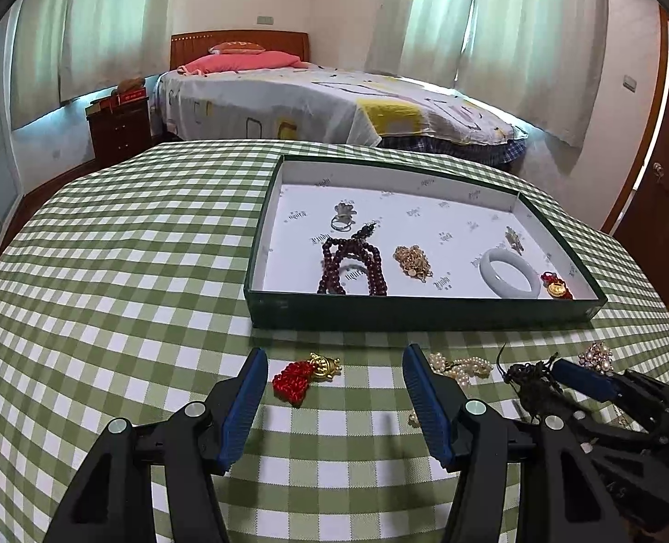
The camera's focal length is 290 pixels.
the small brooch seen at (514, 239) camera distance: 29 cm
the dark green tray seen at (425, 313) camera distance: 17 cm
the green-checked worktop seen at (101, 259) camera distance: 20 cm
